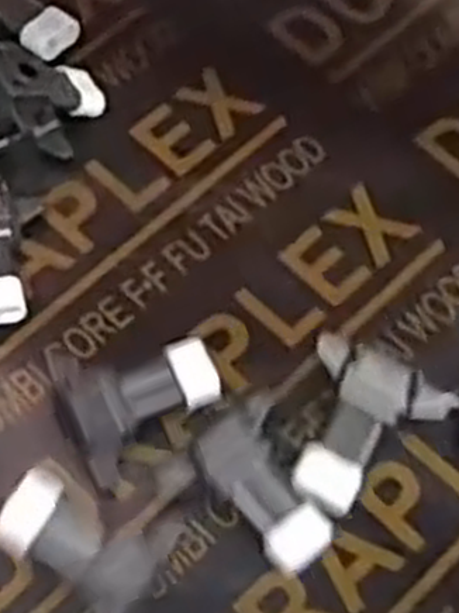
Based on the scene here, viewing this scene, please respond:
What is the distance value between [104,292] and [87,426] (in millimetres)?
76

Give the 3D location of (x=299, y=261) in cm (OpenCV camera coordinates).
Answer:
(3.1, -2.0, 51.4)

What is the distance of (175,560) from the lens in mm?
442

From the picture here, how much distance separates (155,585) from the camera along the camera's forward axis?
0.429 metres

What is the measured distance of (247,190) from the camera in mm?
532

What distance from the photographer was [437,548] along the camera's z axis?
452mm

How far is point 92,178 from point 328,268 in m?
0.118

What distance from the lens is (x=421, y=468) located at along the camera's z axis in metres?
0.471

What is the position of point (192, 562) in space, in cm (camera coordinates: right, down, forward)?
(-1.5, 10.4, 44.2)

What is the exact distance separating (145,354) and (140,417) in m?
0.040

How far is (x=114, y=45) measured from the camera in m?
0.563

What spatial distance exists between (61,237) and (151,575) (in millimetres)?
170

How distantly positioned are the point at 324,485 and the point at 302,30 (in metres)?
0.252

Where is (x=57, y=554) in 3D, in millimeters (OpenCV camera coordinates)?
(-67, 96, 421)

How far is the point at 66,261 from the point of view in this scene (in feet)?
1.658

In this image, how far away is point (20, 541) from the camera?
1.362 ft

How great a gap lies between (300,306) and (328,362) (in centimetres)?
4.2

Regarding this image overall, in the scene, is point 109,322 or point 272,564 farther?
point 109,322

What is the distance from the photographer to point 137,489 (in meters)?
0.456
